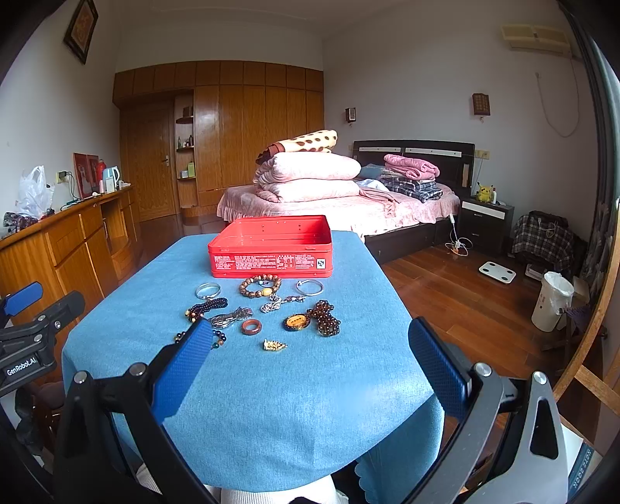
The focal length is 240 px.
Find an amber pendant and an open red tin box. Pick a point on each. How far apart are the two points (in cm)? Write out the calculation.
Amber pendant: pixel (296, 322), depth ~ 32.3 cm
Open red tin box: pixel (271, 248), depth ~ 43.8 cm
Gap across the image ~ 11.9 cm
Depth gap = 43.8 - 32.3 = 11.5 cm
Total distance = sqrt(gap across the image**2 + depth gap**2) = sqrt(11.9**2 + 11.5**2) = 16.5 cm
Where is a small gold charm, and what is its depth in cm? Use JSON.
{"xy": [274, 346], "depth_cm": 28.3}
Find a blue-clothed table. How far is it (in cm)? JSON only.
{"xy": [291, 406], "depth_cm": 20.3}
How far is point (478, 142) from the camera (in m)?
1.822
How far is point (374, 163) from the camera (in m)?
3.135
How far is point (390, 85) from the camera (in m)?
2.516
